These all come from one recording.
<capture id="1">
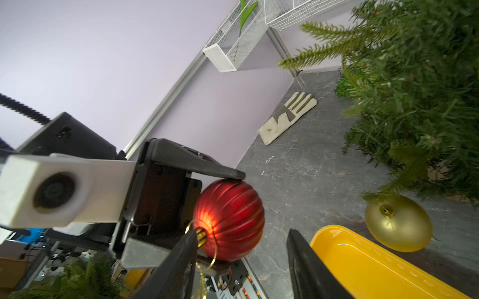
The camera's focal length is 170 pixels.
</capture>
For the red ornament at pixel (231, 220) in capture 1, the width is 2.0 inches.
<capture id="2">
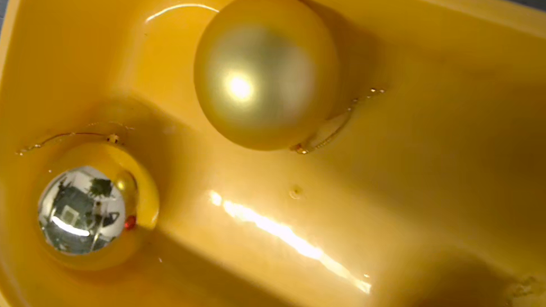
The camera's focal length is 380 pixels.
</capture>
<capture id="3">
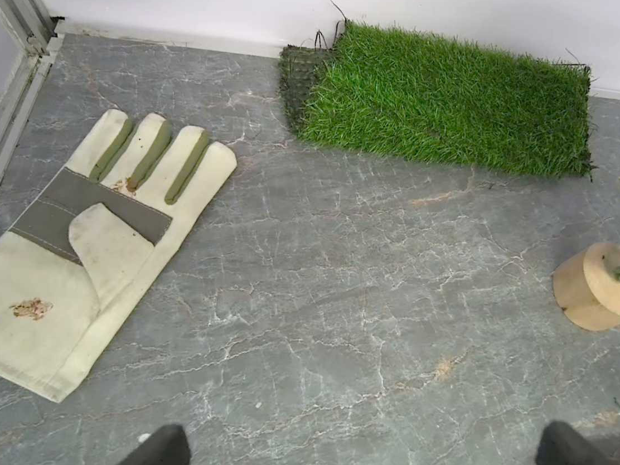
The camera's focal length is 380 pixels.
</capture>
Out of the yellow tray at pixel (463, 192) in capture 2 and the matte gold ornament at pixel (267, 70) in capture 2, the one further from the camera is the yellow tray.
